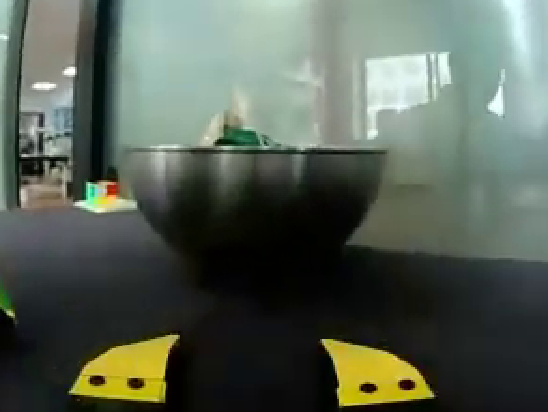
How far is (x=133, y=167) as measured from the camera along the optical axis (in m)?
0.353

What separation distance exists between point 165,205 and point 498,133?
378 mm

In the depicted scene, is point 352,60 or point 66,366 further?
point 352,60

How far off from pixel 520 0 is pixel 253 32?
0.422 m

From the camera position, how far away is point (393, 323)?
0.276 meters

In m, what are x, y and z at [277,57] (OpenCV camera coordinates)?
(0.008, -0.231, 0.587)

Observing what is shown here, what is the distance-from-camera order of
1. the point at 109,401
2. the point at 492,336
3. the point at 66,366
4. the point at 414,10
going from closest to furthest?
1. the point at 109,401
2. the point at 66,366
3. the point at 492,336
4. the point at 414,10

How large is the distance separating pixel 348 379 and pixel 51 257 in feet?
1.361

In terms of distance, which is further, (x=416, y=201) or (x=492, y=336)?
(x=416, y=201)

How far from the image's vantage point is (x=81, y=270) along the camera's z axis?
1.220 feet

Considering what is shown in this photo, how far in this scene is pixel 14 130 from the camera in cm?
150.3

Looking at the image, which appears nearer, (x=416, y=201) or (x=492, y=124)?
(x=492, y=124)

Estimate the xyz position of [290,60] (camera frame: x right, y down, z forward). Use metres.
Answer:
(0.028, -0.219, 0.573)

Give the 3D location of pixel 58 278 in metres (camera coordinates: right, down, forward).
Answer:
(-0.206, 0.076, 0.341)

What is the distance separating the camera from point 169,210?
1.092 ft

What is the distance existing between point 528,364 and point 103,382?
228mm

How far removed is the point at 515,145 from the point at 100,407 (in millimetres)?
474

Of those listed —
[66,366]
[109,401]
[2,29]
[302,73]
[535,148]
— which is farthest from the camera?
[2,29]

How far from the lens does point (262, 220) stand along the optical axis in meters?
0.311

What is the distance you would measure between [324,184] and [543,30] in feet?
1.102

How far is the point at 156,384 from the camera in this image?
7.9cm

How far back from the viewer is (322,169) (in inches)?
11.84

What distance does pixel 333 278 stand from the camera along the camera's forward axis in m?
0.384
